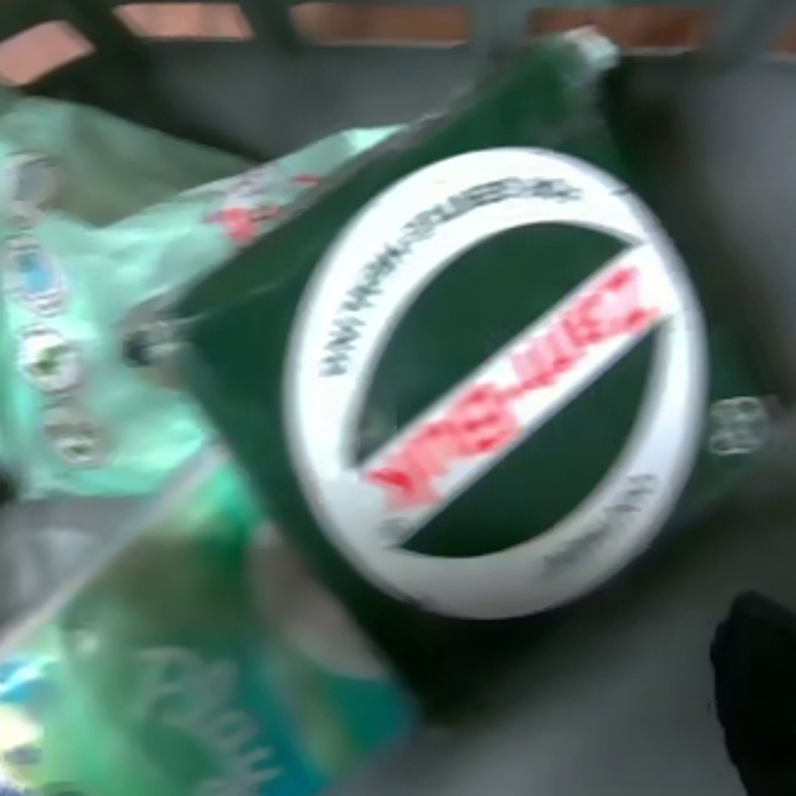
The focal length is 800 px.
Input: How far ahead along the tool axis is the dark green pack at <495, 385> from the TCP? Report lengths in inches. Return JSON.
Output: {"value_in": 0.7}
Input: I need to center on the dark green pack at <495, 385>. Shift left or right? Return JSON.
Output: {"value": "right"}
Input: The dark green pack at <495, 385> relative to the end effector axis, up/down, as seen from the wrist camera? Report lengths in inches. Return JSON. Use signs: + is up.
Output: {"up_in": 1.0}
